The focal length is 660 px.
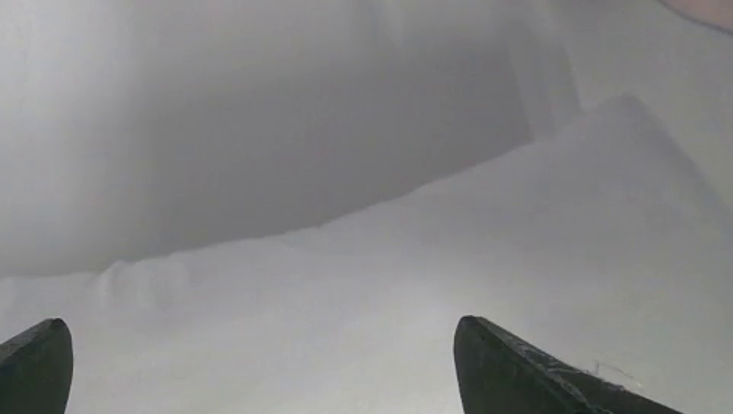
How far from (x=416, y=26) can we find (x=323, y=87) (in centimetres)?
10.4

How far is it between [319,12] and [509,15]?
17.0 centimetres

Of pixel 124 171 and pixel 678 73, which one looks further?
pixel 678 73

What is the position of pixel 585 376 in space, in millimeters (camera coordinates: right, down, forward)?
(35, 28, 111)

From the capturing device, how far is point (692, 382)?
1.035ft

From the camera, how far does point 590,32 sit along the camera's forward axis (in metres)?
0.616

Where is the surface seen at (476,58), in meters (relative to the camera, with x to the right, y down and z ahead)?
(0.087, -0.122, 0.570)

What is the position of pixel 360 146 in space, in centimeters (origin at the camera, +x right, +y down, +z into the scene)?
(-0.7, -4.5, 50.7)

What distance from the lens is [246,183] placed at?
469 millimetres

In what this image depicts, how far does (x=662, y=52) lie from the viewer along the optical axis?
63.3 cm

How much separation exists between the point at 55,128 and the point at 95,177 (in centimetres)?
4.6

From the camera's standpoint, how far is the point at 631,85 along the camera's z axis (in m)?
0.610

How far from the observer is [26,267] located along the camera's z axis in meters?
0.405

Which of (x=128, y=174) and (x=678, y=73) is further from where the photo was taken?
(x=678, y=73)

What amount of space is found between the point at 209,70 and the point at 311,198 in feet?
0.410

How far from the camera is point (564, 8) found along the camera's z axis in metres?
0.617

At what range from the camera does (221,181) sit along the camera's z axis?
465 millimetres

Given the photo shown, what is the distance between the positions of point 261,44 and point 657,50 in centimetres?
35.8

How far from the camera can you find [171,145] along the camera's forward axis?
0.463m

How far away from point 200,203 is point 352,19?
8.01 inches
